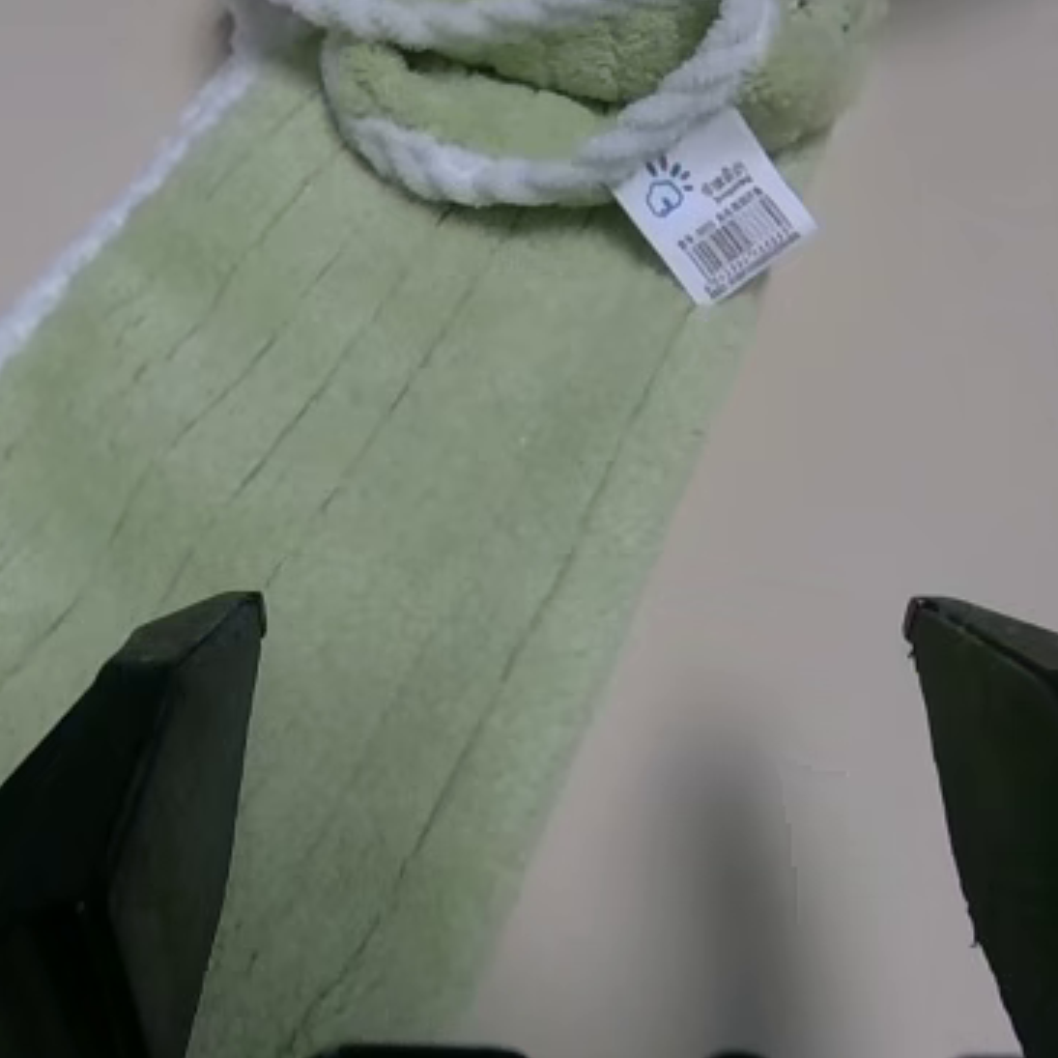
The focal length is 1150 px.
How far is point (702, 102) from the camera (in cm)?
15.3
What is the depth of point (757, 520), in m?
0.19
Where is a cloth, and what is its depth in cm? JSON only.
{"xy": [346, 398], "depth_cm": 16.4}
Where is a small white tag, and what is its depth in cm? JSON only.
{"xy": [714, 204], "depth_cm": 16.2}
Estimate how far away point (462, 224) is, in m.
0.17
